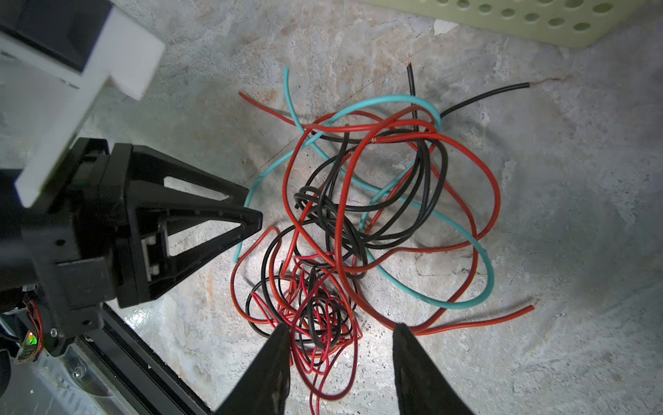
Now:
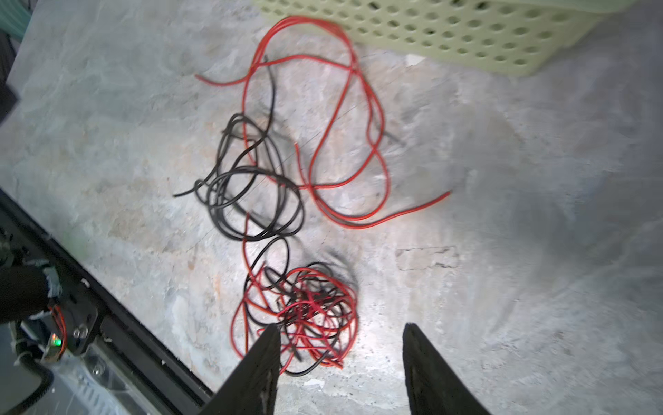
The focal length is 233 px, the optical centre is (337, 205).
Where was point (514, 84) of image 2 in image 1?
[566, 58]
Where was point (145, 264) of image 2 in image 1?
hidden
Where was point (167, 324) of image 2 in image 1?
[154, 325]
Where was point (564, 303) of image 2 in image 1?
[615, 320]
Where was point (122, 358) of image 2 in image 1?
[105, 361]
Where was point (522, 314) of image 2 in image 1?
[564, 331]
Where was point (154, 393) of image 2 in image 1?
[140, 399]
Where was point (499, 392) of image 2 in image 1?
out of view
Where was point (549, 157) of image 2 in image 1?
[606, 146]
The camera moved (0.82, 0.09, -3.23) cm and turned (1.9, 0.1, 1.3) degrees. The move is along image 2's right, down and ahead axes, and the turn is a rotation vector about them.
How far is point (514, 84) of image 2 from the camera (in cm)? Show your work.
In image 1: (566, 58)
Lens distortion: small, but non-square pixels can throw off triangulation
Estimated depth: about 20.7 cm
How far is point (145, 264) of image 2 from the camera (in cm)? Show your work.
In image 1: hidden, so can't triangulate
Estimated depth: about 28.5 cm
